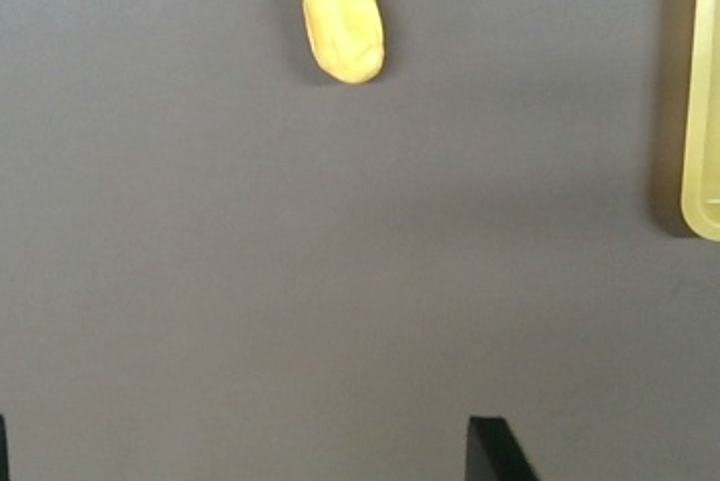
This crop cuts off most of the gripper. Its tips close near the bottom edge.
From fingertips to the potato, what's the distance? The distance from the fingertips to the potato is 41.4 centimetres.
